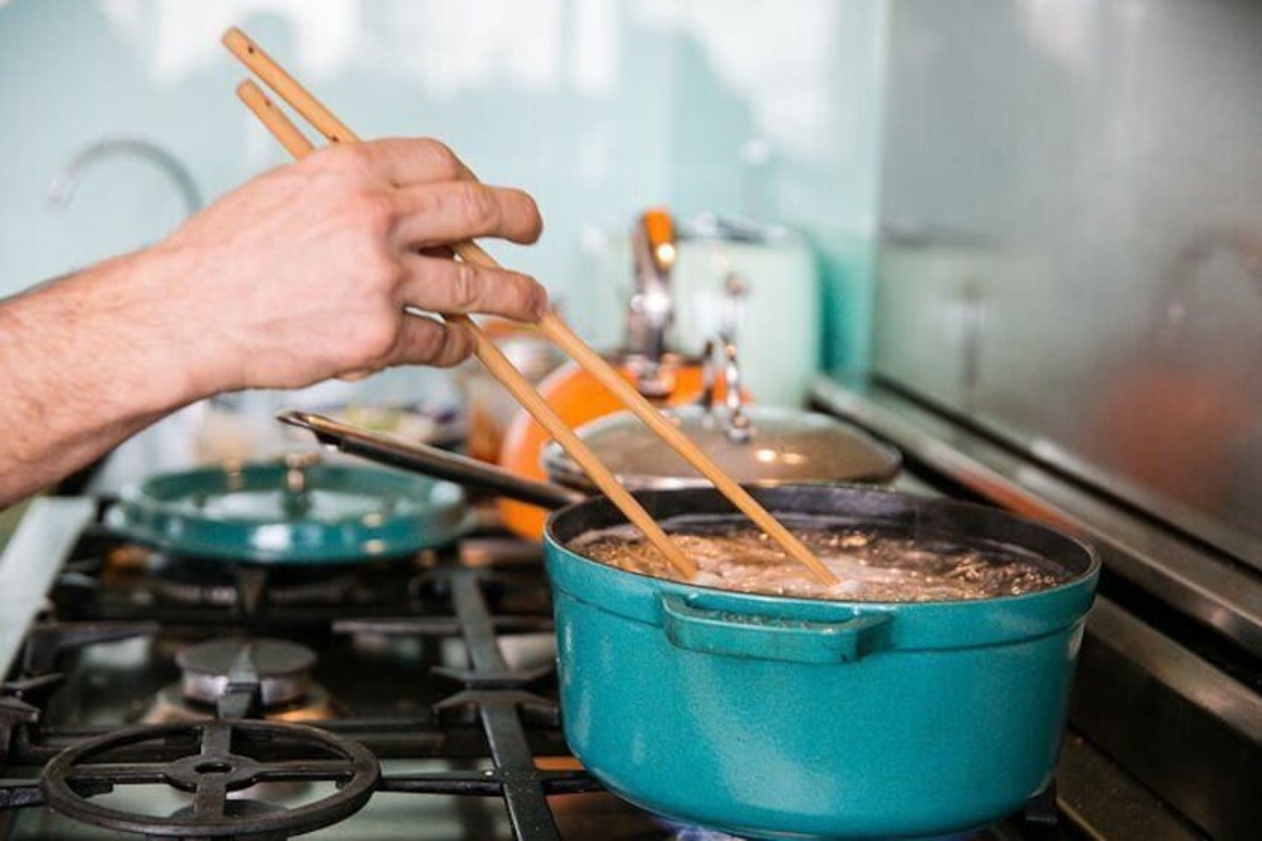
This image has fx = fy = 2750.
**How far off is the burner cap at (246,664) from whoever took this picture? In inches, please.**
64.6

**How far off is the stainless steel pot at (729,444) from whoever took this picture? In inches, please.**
65.9

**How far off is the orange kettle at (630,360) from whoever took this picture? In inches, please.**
75.9

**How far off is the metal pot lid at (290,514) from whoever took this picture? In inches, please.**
76.8

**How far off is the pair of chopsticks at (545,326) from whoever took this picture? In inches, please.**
54.4

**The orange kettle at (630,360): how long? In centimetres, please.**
24.2

